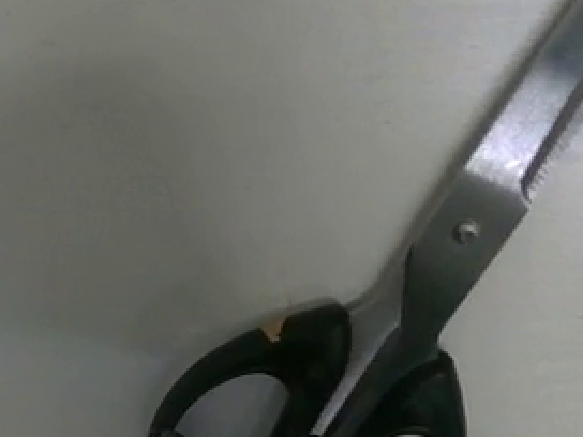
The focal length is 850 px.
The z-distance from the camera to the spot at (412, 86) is 14 cm.
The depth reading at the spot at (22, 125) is 14 cm.
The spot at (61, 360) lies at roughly 16 cm from the camera.
